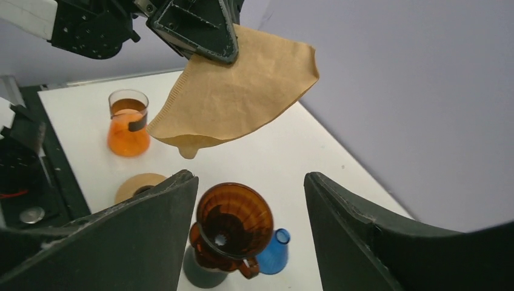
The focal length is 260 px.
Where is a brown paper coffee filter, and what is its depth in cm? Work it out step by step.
Position in the image: (227, 98)
Edges: (160, 141), (295, 42)
Span in the image = √((295 − 160)² + (141 − 42)²) = 167 px
Actual span ≈ 12.5 cm
Depth = focal length × actual span ÷ span in the image = 260 × 12.5 ÷ 167 = 19.5 cm
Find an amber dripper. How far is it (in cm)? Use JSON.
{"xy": [231, 233], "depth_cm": 39.6}
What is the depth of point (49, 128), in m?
0.557
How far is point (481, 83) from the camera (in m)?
0.555
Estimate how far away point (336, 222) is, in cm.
9.7
